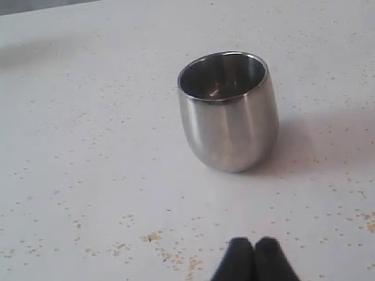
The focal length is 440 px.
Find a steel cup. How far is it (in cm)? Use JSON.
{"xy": [228, 109], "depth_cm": 30.4}
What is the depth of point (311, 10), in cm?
56.4
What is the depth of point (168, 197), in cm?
34.1
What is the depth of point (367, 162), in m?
0.345
